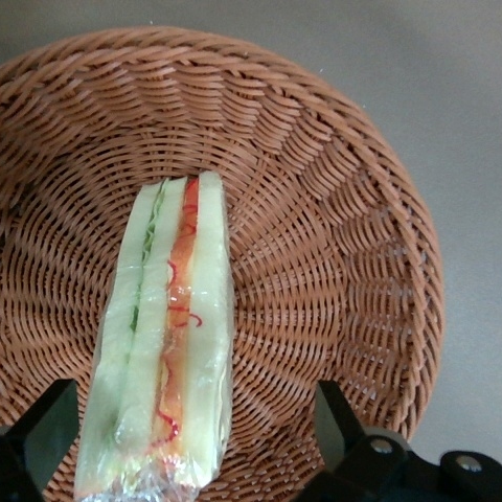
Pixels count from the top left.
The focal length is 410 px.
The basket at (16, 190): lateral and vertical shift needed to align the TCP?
11.2 cm to the left, 7.8 cm up
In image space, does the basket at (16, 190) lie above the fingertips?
yes
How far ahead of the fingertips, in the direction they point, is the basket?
about 8.6 cm
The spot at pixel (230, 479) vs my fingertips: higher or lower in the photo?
lower
